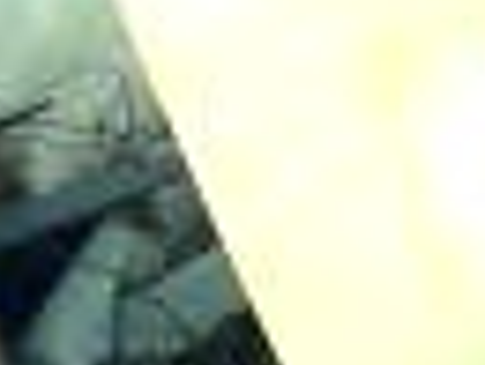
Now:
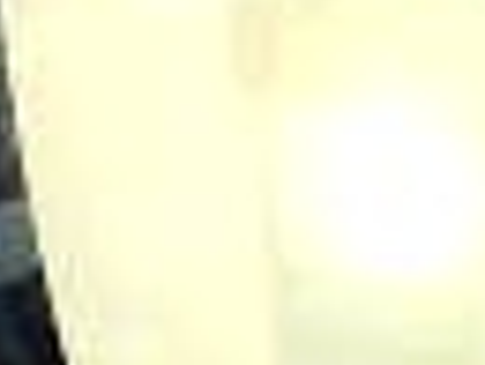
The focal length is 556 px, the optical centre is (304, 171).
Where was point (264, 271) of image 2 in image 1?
[447, 248]
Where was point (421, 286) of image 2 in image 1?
out of view
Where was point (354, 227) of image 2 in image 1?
out of view
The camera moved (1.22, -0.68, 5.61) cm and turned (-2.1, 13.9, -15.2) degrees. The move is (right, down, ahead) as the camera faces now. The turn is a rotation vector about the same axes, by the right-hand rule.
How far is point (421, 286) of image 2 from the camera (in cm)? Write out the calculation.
Match in image 1: out of view, so can't triangulate
Estimated depth ≈ 24.2 cm
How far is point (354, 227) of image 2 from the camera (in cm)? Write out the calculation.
Match in image 1: out of view, so can't triangulate
Estimated depth ≈ 25.3 cm
